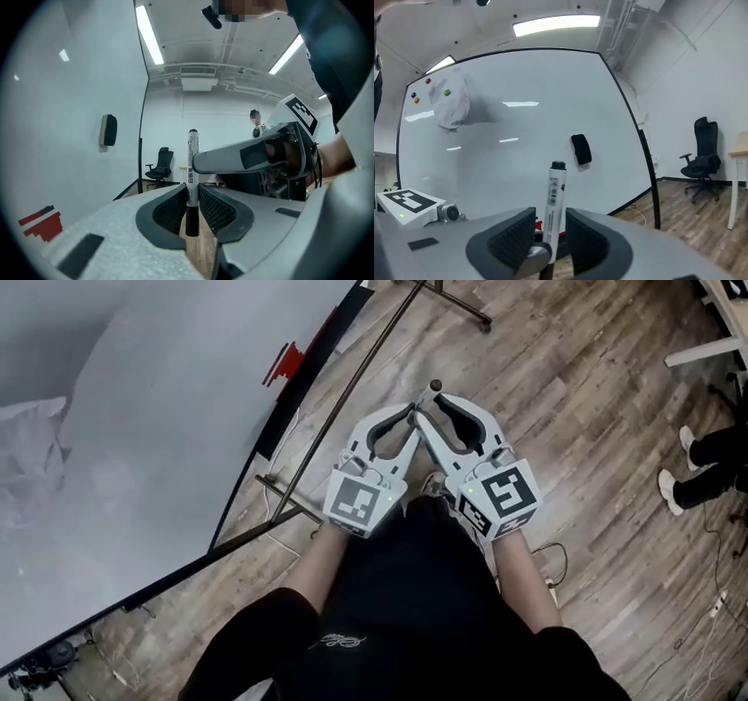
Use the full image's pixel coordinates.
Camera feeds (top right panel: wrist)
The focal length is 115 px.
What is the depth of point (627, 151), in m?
0.493
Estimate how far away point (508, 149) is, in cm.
39.1
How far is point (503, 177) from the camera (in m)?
0.371
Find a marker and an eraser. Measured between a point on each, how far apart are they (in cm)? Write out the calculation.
Marker: at (554, 209), depth ≈ 10.2 cm
Eraser: at (582, 148), depth ≈ 40.8 cm
Gap across the image ≈ 12.8 cm
Depth gap = 40.8 - 10.2 = 30.6 cm
Distance = sqrt(gap across the image^2 + depth gap^2) = sqrt(12.8^2 + 30.6^2) = 33.2 cm
